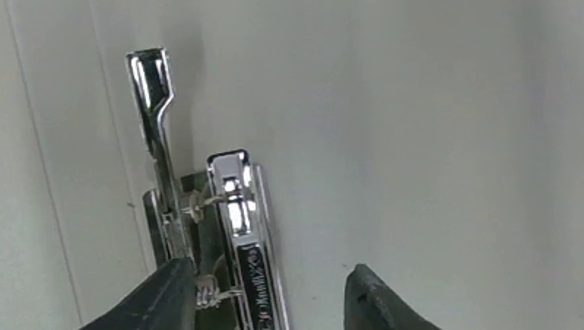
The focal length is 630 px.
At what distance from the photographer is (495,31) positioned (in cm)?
18.8

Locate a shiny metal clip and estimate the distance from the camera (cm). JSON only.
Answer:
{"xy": [246, 243], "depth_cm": 16.3}

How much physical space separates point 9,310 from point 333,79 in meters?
0.109

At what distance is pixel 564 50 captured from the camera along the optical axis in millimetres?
193

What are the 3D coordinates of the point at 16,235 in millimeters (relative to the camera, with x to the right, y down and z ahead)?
(-74, 19, 165)

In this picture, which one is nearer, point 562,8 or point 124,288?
point 124,288

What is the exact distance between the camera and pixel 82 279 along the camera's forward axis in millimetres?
169

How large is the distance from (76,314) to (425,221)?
10.3 centimetres

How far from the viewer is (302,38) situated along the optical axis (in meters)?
0.177

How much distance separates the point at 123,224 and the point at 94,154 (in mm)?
21

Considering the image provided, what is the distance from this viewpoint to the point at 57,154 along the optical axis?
0.166 meters

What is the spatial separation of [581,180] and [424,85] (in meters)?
0.059

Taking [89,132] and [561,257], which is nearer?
[89,132]

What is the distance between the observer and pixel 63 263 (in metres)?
0.168

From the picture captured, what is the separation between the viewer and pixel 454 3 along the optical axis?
185 millimetres

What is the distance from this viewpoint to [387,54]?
0.182m

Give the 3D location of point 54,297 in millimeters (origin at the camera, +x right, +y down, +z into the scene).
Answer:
(-65, 36, 168)
